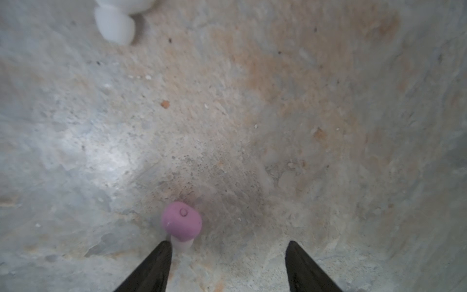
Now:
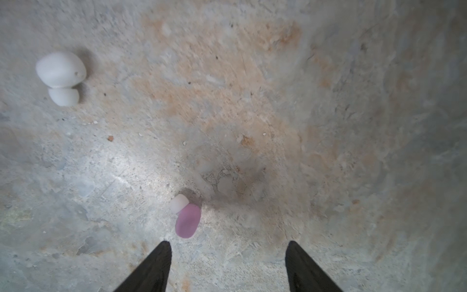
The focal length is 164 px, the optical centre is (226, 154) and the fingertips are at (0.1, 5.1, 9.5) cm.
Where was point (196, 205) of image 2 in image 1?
[251, 200]
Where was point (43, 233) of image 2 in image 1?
[35, 226]
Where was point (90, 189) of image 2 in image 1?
[122, 170]
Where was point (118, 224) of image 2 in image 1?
[152, 218]
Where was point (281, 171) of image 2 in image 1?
[342, 170]
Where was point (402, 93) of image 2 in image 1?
[452, 110]
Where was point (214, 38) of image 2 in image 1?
[319, 5]
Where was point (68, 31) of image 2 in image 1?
out of view
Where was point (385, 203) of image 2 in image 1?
[411, 209]
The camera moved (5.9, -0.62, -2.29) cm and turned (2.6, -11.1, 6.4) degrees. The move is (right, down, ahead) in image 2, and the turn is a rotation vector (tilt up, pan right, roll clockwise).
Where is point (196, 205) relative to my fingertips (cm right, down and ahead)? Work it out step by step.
In image 1: (251, 200)
Lens distortion: small
Without the rotation = (251, 200) rotated by (-2.6, 11.1, -6.4) degrees = (291, 206)
Parallax in x = 291 - 196 = 95 px
Pixels from centre = 291 - 226 = 65 px
Depth = (focal length · move right - pixels from centre · move ahead) / parallax = (164 · 5.9 - 65 · (-2.29)) / 95 = (967.6 - (-148.85)) / 95 = 1116.45 / 95 = 11.8 cm
Right of the camera ≈ -2.2 cm
Down from the camera ≈ 3.4 cm
Offset = (right, down, depth) - fingertips = (-2.2, 3.4, 11.8) - (0.1, 5.1, 9.5) = (-2.3, -1.7, 2.3) cm
Between the fingers? no
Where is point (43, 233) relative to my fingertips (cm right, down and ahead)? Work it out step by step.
In image 1: (35, 226)
Lens distortion: small
Without the rotation = (35, 226) rotated by (-2.6, 11.1, -6.4) degrees = (101, 238)
Parallax in x = 101 - 43 = 58 px
Pixels from centre = 101 - 226 = -125 px
Depth = (focal length · move right - pixels from centre · move ahead) / parallax = (164 · 5.9 - (-125) · (-2.29)) / 58 = (967.6 - 286.25) / 58 = 681.35 / 58 = 11.7 cm
Right of the camera ≈ -13.1 cm
Down from the camera ≈ 5.3 cm
Offset = (right, down, depth) - fingertips = (-13.1, 5.3, 11.7) - (0.1, 5.1, 9.5) = (-13.2, 0.2, 2.2) cm
Between the fingers? no
